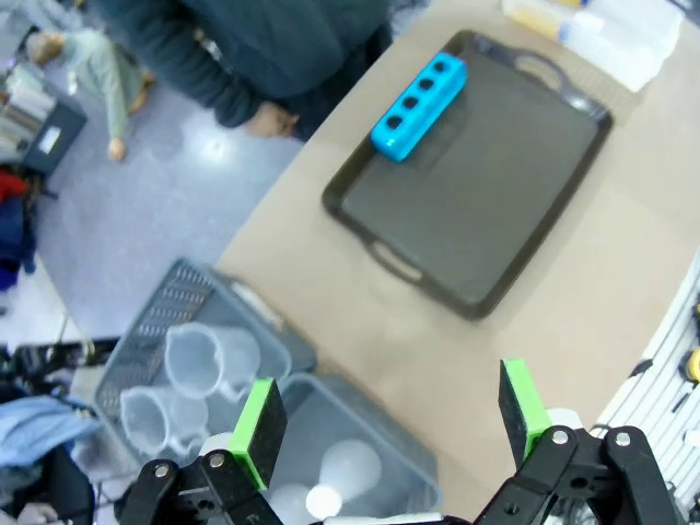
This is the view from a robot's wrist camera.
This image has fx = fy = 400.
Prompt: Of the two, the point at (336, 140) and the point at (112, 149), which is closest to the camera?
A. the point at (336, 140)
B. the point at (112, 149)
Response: A

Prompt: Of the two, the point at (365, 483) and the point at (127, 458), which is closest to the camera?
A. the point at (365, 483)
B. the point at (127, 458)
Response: A

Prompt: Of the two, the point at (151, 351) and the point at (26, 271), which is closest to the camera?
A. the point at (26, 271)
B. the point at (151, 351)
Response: B

